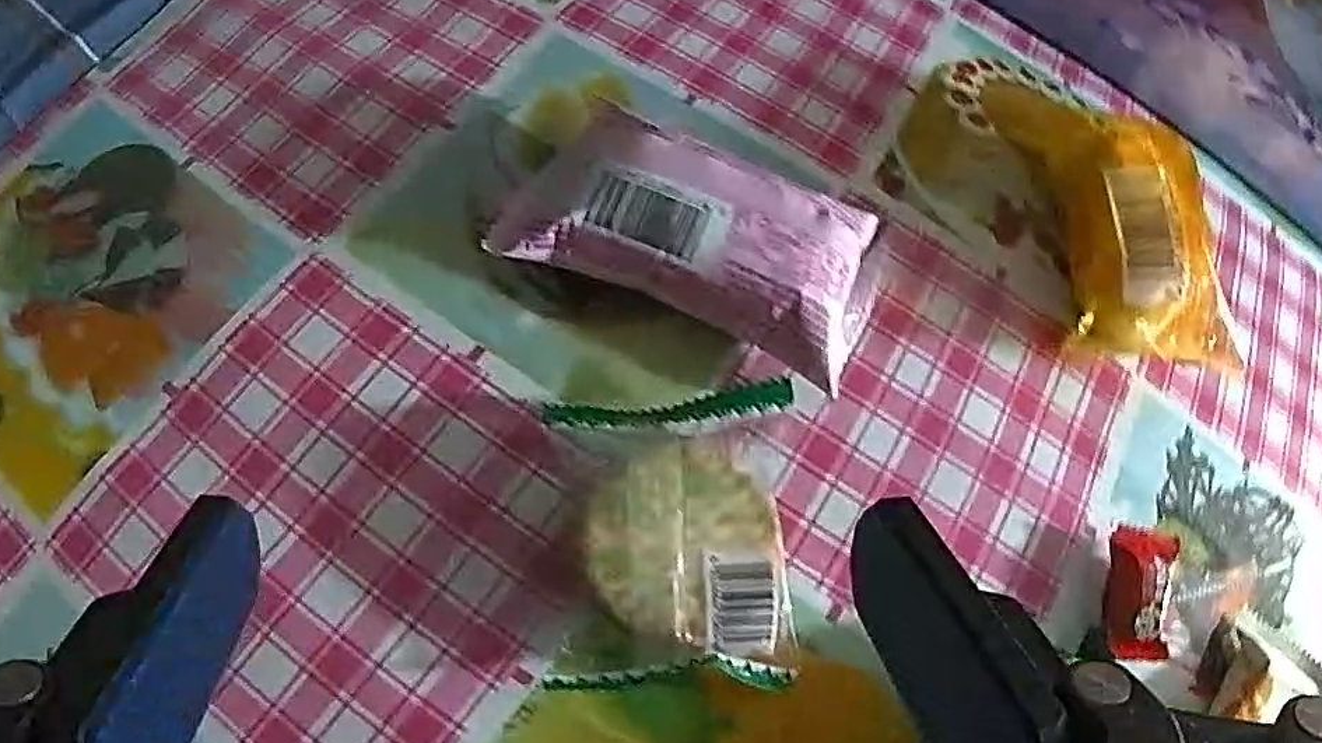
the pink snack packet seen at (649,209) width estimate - 4cm
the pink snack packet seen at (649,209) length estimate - 10cm
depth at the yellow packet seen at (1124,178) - 23cm
